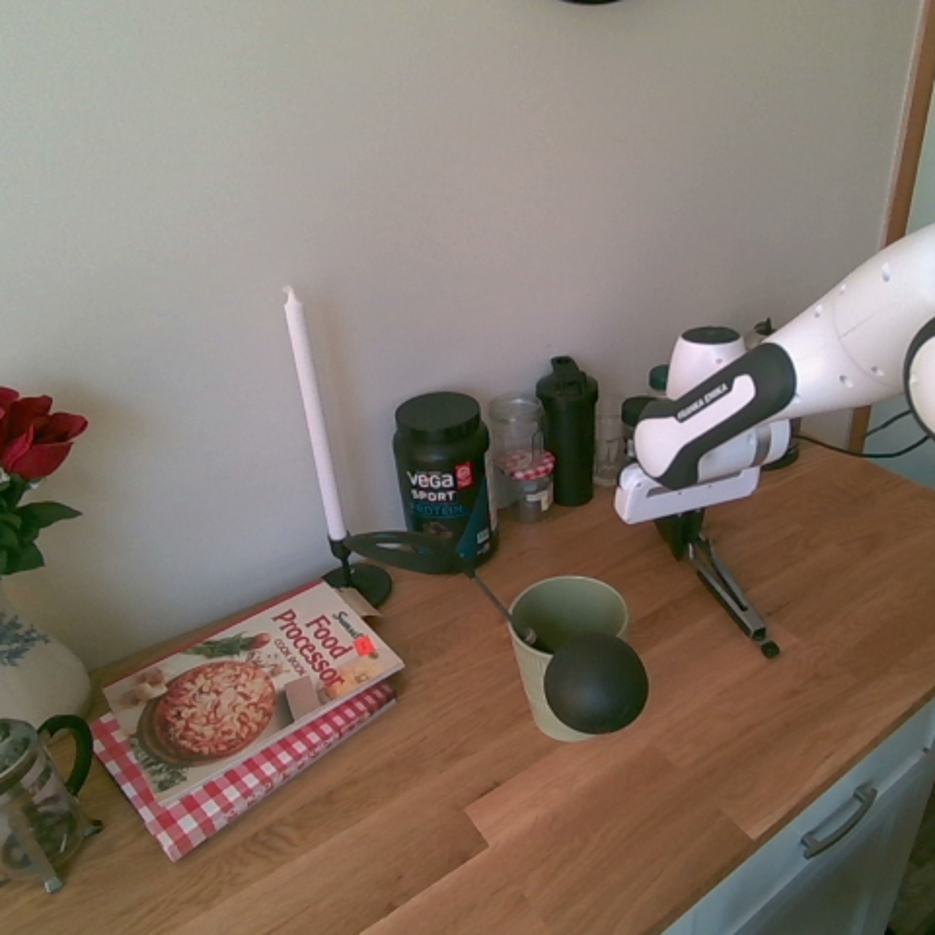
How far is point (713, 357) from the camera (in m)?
0.86
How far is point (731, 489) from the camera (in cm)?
102.8
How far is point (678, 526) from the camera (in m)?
1.04
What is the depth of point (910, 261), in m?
0.55
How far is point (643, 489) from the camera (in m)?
0.97
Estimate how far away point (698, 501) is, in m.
1.02
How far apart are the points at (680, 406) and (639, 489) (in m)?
0.22
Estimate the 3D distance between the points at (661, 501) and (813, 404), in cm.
35.9
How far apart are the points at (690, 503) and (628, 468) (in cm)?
11.2
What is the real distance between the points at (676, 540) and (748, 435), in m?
0.28
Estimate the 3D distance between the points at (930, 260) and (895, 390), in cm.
12.4
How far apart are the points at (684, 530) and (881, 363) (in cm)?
49.7
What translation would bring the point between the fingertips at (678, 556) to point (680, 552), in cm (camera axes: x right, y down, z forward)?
0.0, -0.8, -2.0
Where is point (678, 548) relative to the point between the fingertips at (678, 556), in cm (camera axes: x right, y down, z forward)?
-0.3, -1.4, -2.6
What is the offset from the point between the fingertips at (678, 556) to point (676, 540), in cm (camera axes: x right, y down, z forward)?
-0.8, -2.6, -3.6
